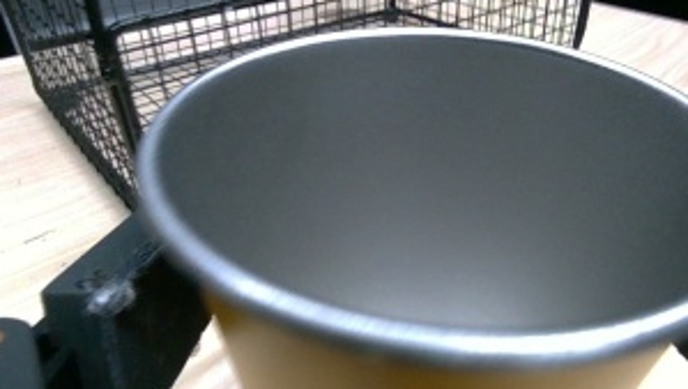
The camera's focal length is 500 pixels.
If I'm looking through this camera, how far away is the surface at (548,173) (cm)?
About 9.4 cm from the camera.
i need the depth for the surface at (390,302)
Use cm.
It's 11.8 cm away.
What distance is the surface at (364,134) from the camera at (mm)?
Estimated at 100 mm.
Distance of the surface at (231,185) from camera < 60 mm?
Nope.
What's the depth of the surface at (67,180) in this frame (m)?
0.270 m.
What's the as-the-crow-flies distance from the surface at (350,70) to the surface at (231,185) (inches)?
Approximately 1.2 in.
